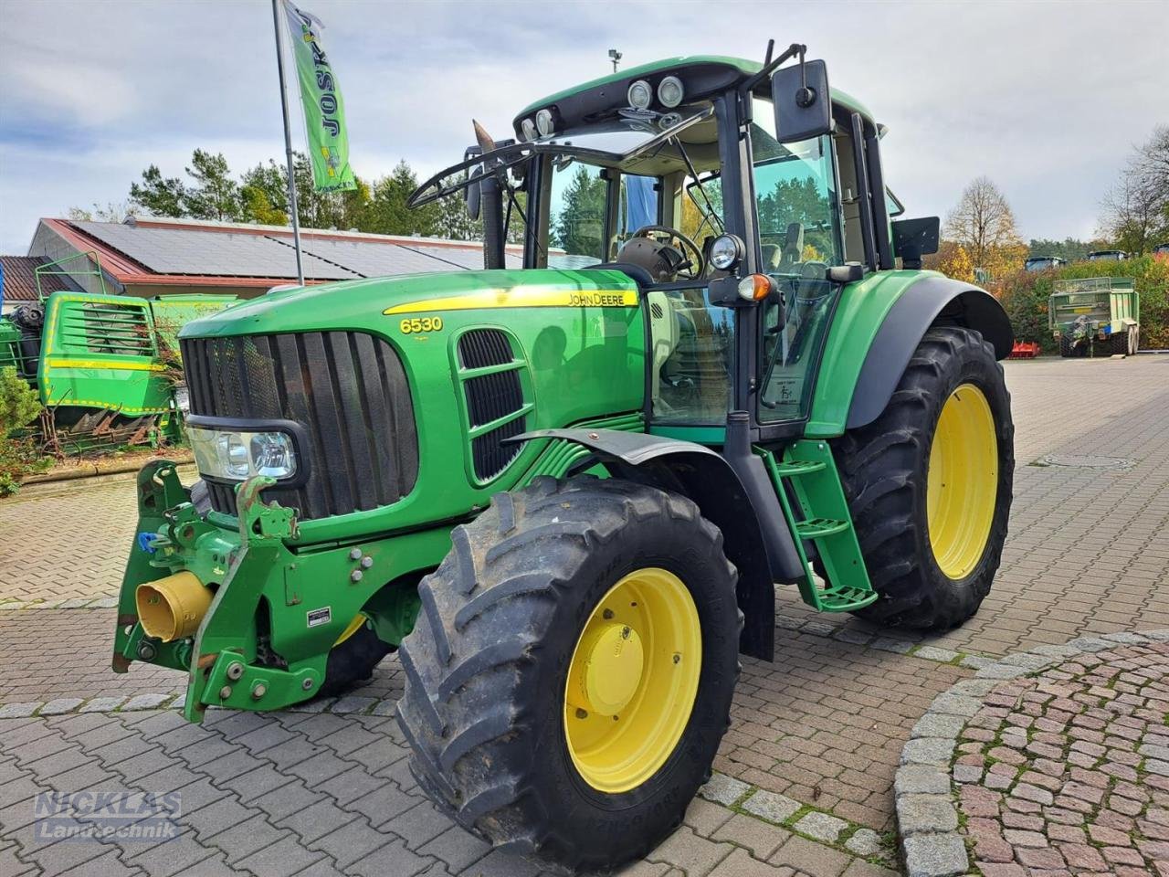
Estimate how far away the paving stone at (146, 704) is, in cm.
409.4
